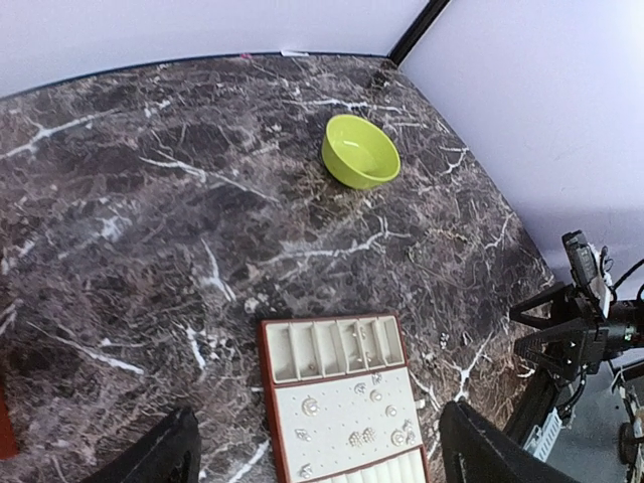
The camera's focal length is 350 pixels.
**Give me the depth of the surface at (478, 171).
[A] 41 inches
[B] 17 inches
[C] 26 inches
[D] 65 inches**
[C] 26 inches

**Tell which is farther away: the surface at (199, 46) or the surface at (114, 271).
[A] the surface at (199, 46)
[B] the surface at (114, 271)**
[A] the surface at (199, 46)

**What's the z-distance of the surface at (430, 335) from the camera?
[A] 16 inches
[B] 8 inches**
[A] 16 inches

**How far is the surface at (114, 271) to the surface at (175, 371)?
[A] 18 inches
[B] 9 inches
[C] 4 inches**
[C] 4 inches

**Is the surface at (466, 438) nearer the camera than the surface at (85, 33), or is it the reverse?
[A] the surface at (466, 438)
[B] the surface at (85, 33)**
[A] the surface at (466, 438)

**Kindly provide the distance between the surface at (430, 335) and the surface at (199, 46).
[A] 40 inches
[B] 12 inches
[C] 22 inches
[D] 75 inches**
[C] 22 inches

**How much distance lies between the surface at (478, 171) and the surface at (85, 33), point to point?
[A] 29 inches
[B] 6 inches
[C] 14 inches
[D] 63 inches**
[A] 29 inches

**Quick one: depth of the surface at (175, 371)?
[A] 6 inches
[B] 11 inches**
[B] 11 inches

